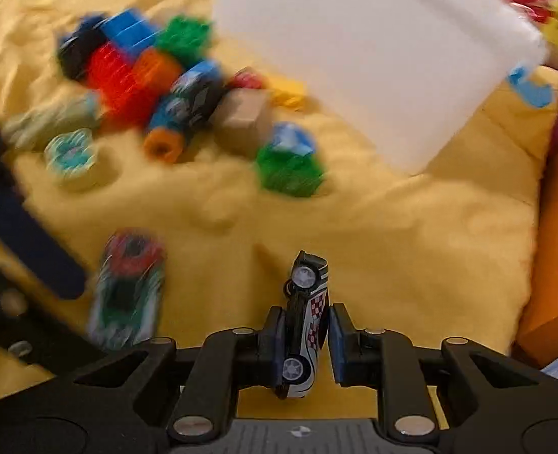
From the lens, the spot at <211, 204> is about 19.3 cm away.
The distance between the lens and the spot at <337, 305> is 13.4 cm.
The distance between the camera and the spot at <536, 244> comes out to 28.6 cm.
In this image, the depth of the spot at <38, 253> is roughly 10.9 cm.
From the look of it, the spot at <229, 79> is 26.2 cm from the camera.
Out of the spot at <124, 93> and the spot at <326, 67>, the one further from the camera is the spot at <326, 67>.
